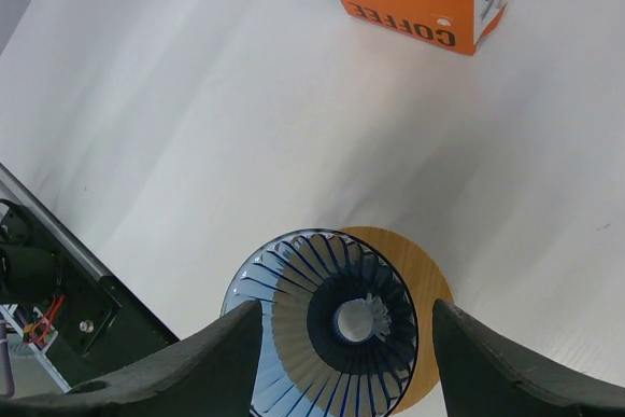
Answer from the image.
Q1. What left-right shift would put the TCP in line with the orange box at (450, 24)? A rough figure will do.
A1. 79 mm right

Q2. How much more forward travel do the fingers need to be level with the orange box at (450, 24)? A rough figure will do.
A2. 261 mm

